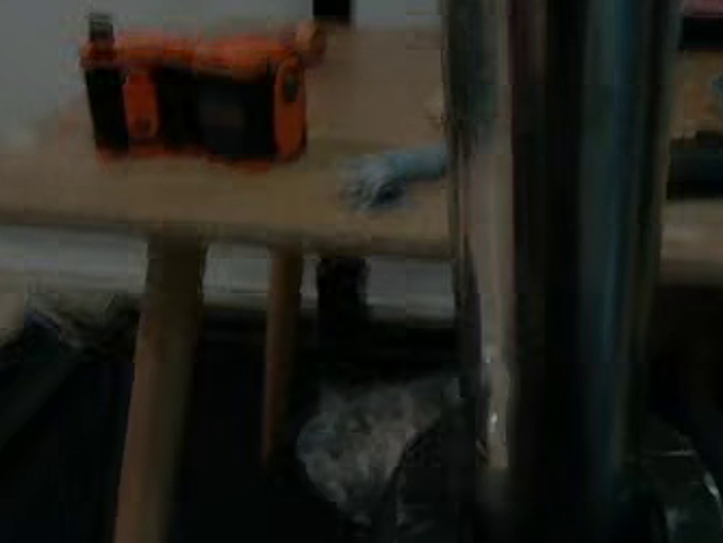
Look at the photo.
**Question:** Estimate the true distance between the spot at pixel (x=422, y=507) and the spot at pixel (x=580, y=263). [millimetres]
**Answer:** about 28mm

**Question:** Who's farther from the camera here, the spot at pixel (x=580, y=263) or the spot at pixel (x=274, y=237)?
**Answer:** the spot at pixel (x=274, y=237)

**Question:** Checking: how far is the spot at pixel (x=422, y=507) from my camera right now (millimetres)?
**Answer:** about 79mm

